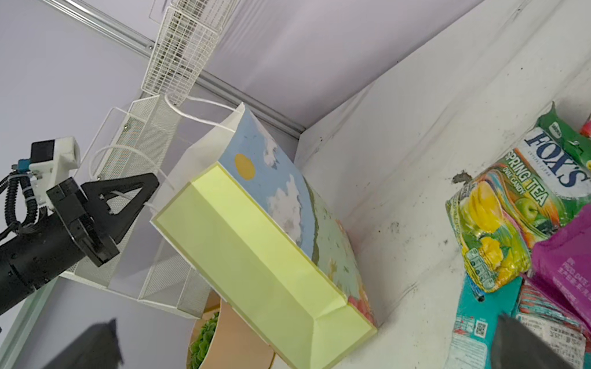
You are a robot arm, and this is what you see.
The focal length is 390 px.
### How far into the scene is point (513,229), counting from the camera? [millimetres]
Close to 356 millimetres.

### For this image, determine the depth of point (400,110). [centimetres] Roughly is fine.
65 centimetres, roughly.

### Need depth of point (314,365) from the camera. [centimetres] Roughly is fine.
It's about 49 centimetres away.

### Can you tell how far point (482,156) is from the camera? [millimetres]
About 466 millimetres from the camera.

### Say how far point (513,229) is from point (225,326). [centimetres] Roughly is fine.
It's about 49 centimetres.

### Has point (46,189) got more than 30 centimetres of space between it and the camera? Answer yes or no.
Yes.

